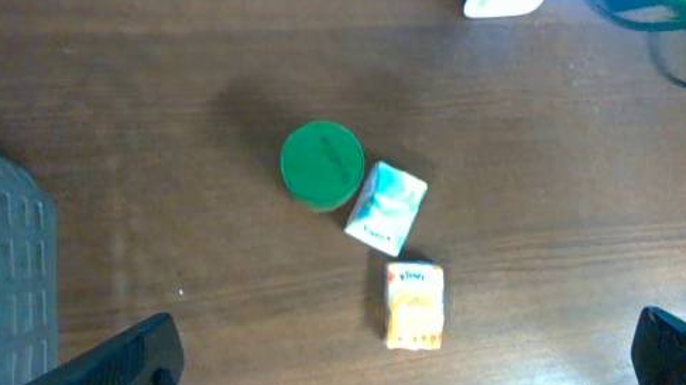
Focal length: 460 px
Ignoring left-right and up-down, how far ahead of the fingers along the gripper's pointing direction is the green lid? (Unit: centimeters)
around 26.0 centimeters
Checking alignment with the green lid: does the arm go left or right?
left
